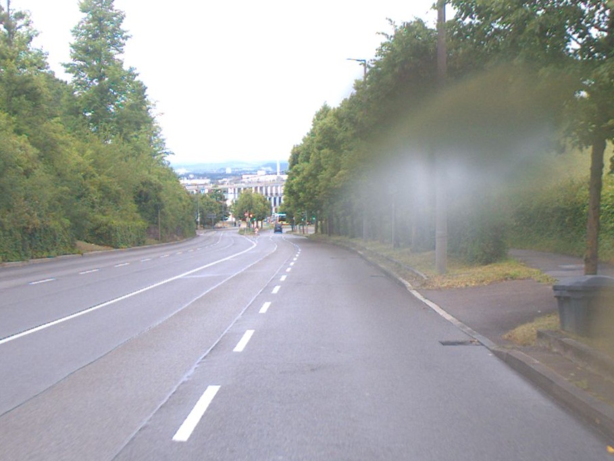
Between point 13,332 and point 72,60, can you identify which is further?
point 72,60

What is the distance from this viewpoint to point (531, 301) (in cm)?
1954

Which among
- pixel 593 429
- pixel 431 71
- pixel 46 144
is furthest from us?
pixel 46 144

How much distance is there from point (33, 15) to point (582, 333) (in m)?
48.0

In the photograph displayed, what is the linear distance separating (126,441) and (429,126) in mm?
23609

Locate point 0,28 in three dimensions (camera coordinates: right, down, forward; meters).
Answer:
(-15.76, -9.92, 56.64)

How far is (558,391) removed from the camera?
1025cm

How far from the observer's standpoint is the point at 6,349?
45.5 ft

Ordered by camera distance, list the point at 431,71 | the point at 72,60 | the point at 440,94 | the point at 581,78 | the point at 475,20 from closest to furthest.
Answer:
1. the point at 581,78
2. the point at 475,20
3. the point at 440,94
4. the point at 431,71
5. the point at 72,60

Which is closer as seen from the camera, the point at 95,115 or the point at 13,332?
the point at 13,332

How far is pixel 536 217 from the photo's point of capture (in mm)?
39386

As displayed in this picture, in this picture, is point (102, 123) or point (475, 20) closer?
point (475, 20)

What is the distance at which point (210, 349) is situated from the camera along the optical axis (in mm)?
14027

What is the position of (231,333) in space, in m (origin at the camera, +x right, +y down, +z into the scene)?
(-1.11, 1.45, 16.13)

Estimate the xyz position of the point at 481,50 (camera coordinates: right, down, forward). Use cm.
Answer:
(243, -238, 1501)

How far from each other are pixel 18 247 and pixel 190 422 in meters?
34.1

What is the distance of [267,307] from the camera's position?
21.1m

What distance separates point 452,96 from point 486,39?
1565 cm

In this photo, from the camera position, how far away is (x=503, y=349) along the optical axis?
13.4 m

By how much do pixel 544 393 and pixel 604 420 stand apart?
66.7 inches

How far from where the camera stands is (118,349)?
1390 cm

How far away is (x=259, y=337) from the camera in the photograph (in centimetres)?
1562

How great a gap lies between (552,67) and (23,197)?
32.7 m
